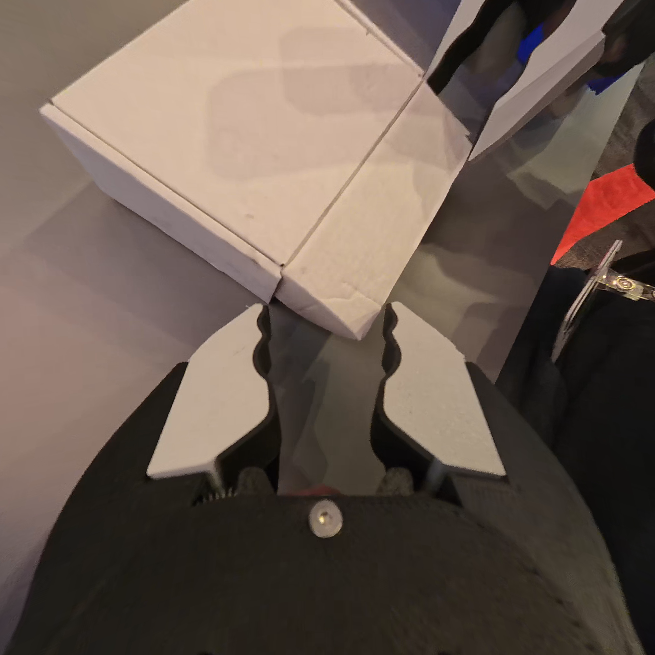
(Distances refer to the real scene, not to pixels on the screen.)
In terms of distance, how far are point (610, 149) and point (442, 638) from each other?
8.069ft

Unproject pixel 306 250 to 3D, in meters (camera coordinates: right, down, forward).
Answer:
(-0.009, -0.034, 0.122)

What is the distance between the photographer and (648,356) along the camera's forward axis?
18.1cm

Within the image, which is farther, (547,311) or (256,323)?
(547,311)

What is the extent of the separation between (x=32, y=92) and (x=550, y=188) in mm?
389

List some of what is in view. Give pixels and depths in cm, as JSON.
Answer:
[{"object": "closed white mailer box", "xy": [227, 142], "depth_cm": 11.4}, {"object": "pale tabletop", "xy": [53, 319], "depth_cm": 13.6}]

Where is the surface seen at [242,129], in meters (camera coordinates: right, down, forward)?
(-0.036, -0.084, 0.117)

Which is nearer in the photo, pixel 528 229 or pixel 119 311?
pixel 119 311

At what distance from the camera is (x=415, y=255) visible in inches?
8.11

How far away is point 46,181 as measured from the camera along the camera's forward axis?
0.144 meters

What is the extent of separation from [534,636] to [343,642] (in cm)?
2.6

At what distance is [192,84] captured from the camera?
0.372 ft

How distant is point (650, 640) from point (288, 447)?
0.195 meters

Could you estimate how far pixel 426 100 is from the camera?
0.158 meters

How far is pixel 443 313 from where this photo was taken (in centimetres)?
20.6

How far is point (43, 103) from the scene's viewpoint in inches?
5.87

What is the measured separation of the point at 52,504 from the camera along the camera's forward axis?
12.6cm

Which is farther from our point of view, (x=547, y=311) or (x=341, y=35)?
(x=547, y=311)
